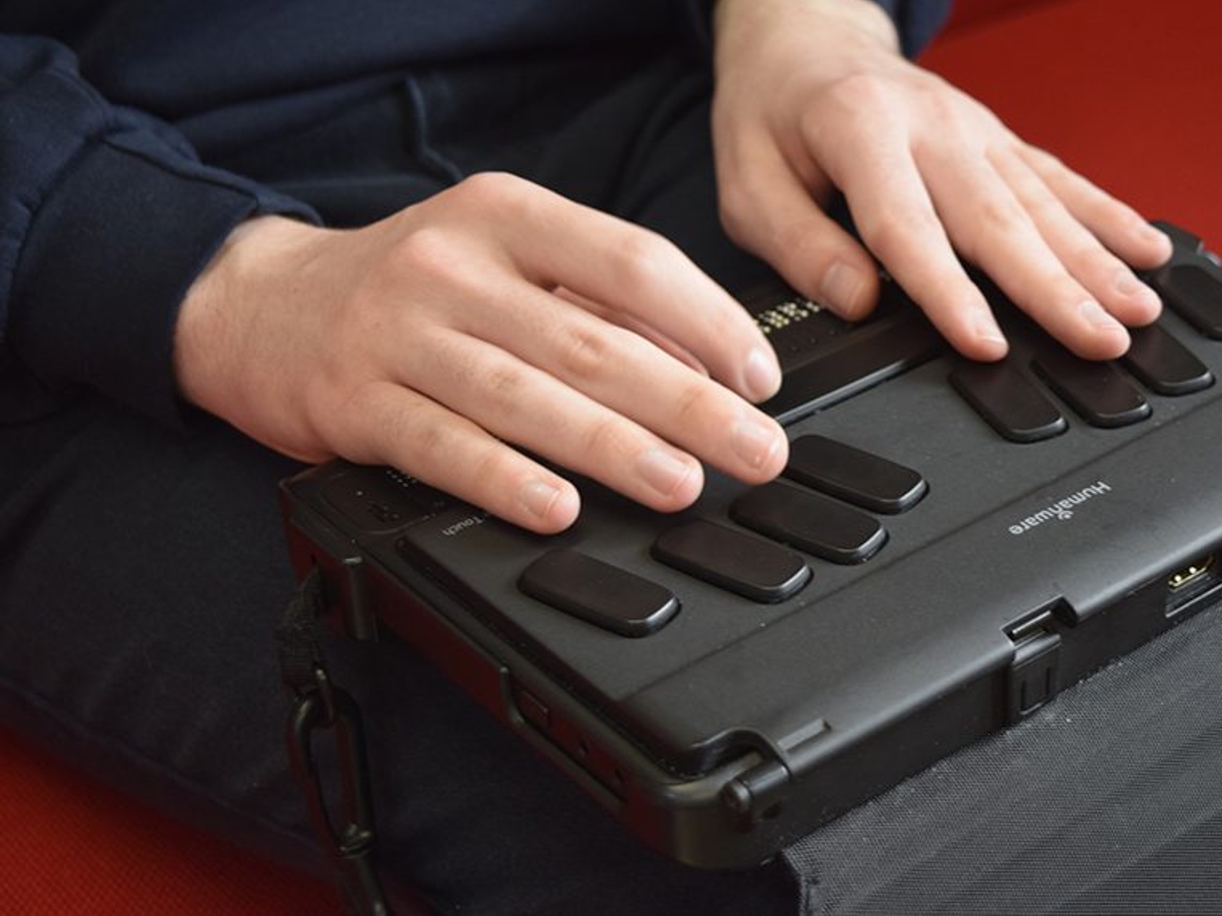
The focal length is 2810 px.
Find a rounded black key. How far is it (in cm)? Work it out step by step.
Position in the image: (734, 561)
Edge pixels: (657, 538), (807, 582)
Size in pixels = sqrt((807 - 657)^2 + (582 - 538)^2) = 156 px
Physical size: about 4.0 cm
Distance = focal length * physical size / size in pixels = 2810 * 4.0 / 156 = 72.1 cm
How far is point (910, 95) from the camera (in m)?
0.895
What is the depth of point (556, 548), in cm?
72.8
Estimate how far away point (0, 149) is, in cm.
83.0
